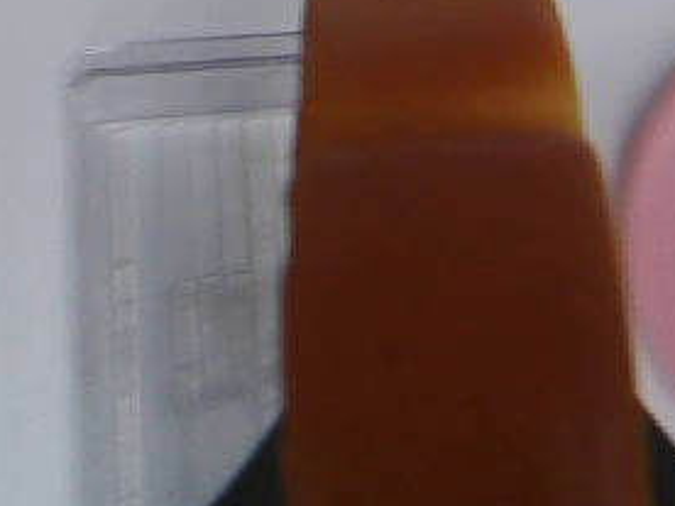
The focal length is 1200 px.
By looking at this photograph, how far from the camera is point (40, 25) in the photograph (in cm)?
49.4

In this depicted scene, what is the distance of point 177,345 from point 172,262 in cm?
3.2

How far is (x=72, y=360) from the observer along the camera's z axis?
476mm

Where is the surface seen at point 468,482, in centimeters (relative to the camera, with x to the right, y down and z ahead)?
(0.7, 1.2, 6.7)

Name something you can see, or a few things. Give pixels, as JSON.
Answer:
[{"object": "toy bread slice", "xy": [453, 277]}]

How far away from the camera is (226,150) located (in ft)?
1.630

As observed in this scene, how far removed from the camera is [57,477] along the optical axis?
0.469m

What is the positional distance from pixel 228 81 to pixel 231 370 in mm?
117

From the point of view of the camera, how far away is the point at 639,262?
50.1 centimetres

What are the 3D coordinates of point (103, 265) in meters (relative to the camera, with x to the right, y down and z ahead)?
(-0.090, 0.004, 0.483)

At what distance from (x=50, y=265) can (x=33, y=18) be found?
0.101m

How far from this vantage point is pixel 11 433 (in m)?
0.470

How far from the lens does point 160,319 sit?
1.589ft

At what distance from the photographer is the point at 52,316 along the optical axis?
47.8 cm

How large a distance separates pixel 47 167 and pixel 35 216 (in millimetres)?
20
